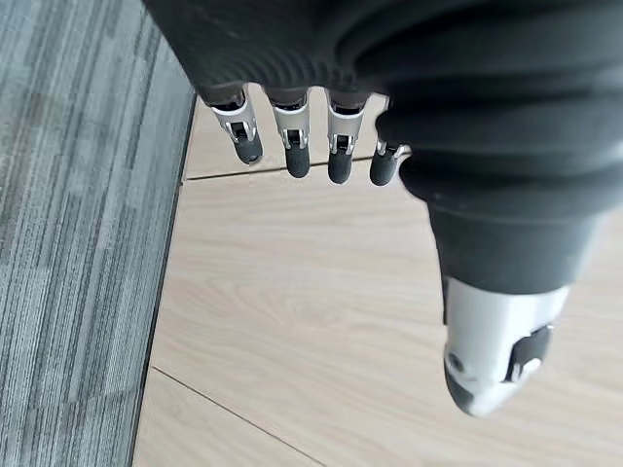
Operator: Which lies at the greater depth: point [75, 171] or point [340, 405]?
Robot: Point [75, 171].
Operator: what is distance of point [359, 62] to the camera
(in millimeters)
Robot: 64 mm.
Operator: I'm wondering how far point [18, 296] is from point [583, 385]. (in millimeters)
Robot: 808 mm.
Operator: Measure point [308, 72] to point [75, 171], straight line. (in millimeters)
Robot: 686 mm.
Operator: In terms of depth, which comes first from the camera: point [583, 385] or point [308, 72]?
Robot: Point [308, 72].
Operator: Point [604, 267] further away than point [18, 296]? Reply YES or NO.
Robot: NO.
Operator: Length of the straight line joining point [340, 405] and point [359, 62]? (in millimeters)
Robot: 446 mm.
